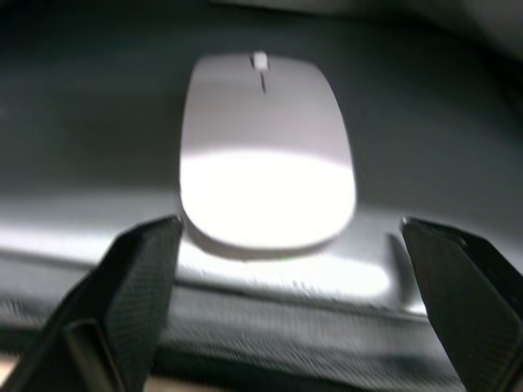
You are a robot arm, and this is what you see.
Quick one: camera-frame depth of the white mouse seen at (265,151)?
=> 10.0 cm
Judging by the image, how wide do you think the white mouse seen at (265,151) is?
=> 5.6 cm
